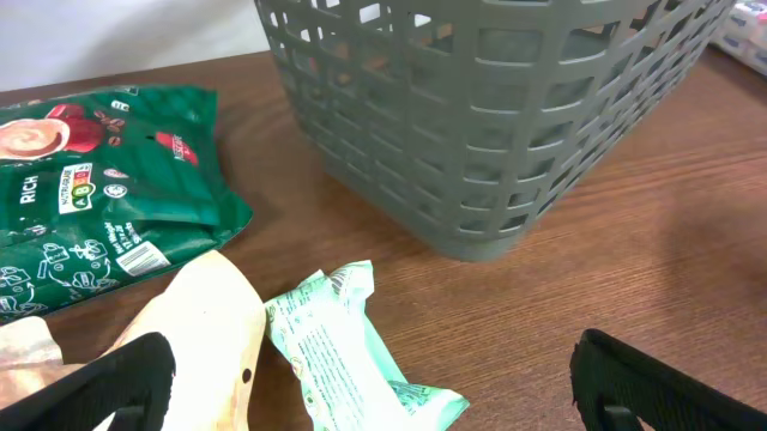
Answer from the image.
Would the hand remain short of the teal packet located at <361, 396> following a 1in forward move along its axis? yes
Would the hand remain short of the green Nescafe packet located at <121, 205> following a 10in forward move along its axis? no
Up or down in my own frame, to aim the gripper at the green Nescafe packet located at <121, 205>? down
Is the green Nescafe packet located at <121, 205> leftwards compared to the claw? yes
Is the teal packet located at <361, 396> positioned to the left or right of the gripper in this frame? left
